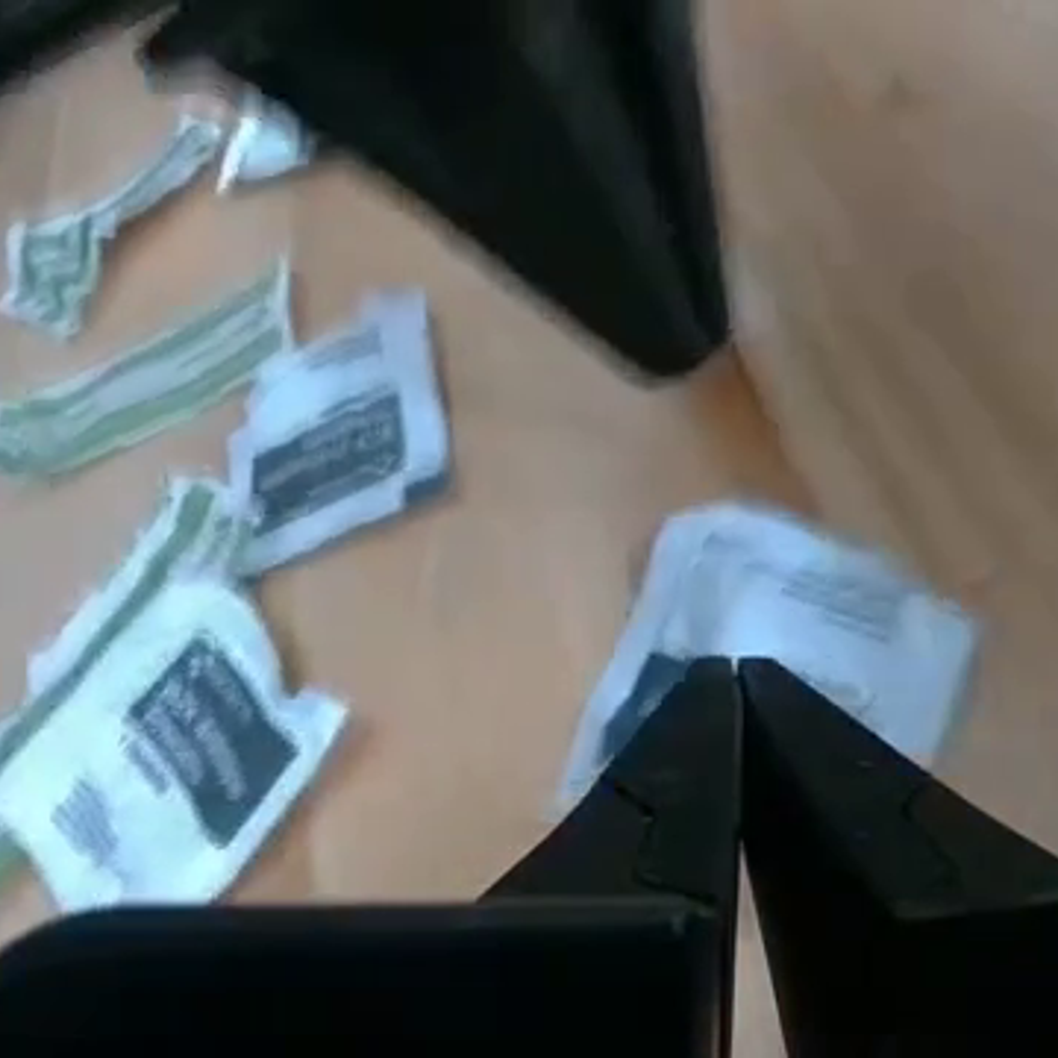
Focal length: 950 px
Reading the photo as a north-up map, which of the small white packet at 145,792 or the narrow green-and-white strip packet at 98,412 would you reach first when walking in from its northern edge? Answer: the narrow green-and-white strip packet
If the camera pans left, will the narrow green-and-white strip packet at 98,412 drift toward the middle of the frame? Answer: yes
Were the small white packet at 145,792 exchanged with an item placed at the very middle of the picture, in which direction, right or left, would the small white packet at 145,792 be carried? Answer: right
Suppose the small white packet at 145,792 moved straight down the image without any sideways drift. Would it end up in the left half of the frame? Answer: yes
